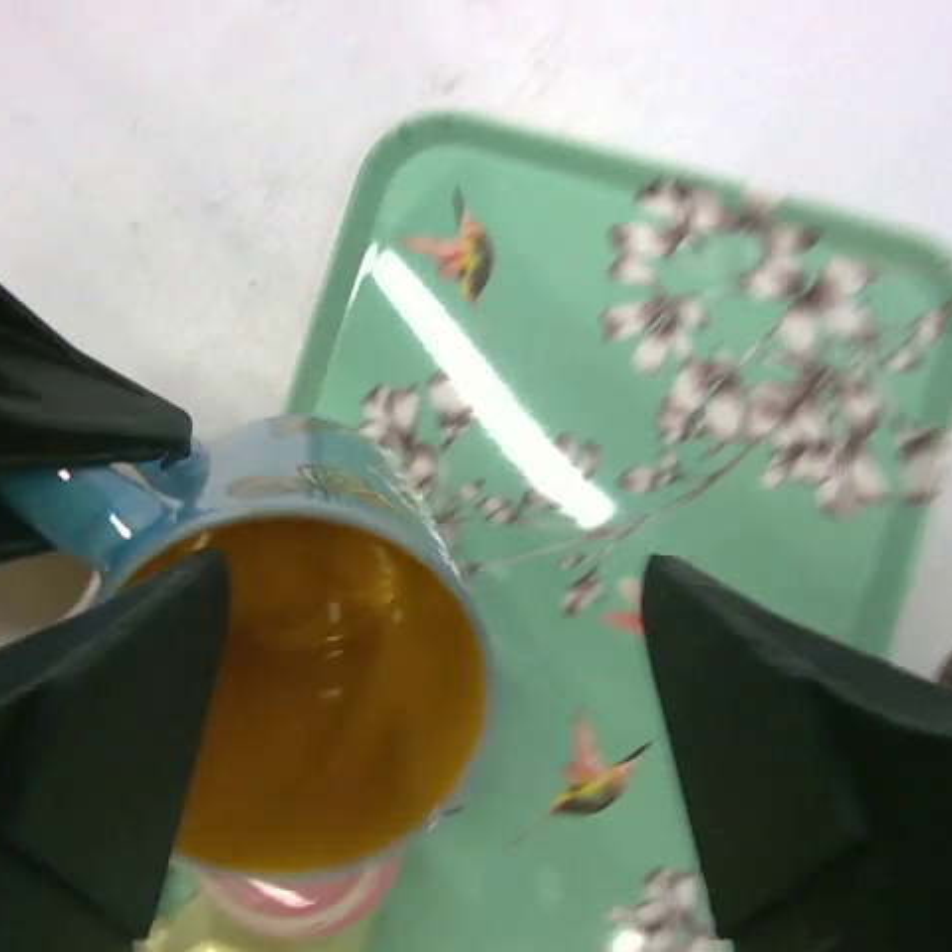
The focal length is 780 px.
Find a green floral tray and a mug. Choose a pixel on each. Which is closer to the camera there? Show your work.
Green floral tray: pixel (619, 357), depth: about 38.6 cm
Mug: pixel (350, 699), depth: about 20.6 cm
Depths: 20.6 < 38.6
Closer to the camera: mug
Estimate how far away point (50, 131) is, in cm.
42.1
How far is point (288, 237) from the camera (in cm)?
40.8
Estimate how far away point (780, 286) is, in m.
0.380
